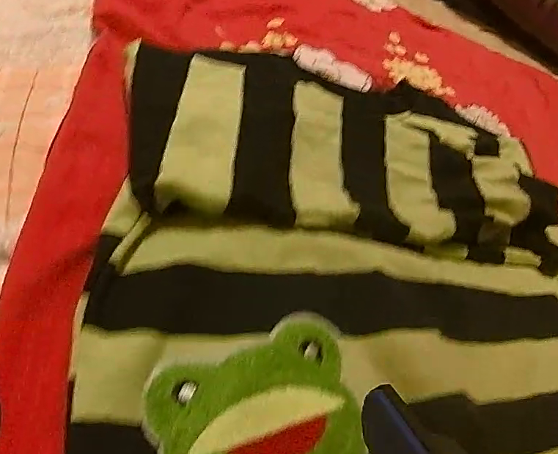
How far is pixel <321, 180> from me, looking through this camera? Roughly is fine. 32 centimeters, roughly.
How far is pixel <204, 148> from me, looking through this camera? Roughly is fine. 27 centimeters, roughly.
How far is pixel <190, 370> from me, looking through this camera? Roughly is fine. 20 centimeters, roughly.
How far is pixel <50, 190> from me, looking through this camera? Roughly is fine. 24 centimeters, roughly.
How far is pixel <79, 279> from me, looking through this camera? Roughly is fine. 21 centimeters, roughly.
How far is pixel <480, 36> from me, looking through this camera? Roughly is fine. 80 centimeters, roughly.
